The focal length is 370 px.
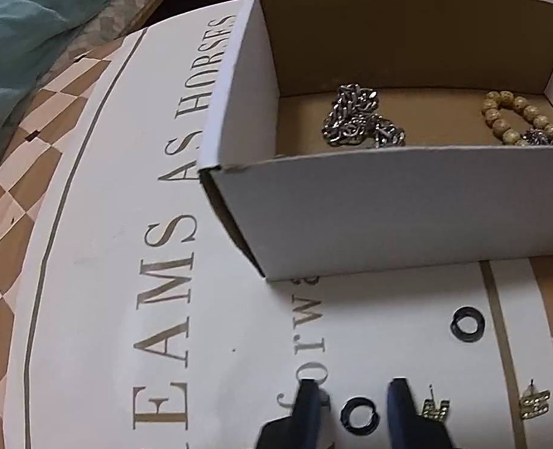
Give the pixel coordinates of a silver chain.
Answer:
(361, 120)

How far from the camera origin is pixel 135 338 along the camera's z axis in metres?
0.147

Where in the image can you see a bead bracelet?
[520,120]

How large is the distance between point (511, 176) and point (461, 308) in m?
0.060

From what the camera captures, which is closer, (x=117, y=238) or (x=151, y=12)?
(x=117, y=238)

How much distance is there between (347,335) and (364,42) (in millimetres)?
152

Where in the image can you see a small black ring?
[359,415]

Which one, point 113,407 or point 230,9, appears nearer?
point 113,407

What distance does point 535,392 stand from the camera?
0.100 m

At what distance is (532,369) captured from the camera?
0.347 feet

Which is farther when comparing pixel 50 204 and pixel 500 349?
pixel 50 204

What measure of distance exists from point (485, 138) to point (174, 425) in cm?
19.8

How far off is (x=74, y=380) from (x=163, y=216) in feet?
0.294

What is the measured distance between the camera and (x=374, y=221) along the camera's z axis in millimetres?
110

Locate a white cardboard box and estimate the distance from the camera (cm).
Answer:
(445, 210), 10.3 cm

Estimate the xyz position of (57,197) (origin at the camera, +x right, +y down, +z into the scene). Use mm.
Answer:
(-145, -24, 211)

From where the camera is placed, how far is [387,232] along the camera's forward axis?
0.378ft

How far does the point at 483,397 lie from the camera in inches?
4.16

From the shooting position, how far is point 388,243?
12.1cm

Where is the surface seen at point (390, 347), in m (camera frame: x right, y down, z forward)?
(0.041, 0.044, 0.124)

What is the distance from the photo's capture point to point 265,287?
14.7 centimetres
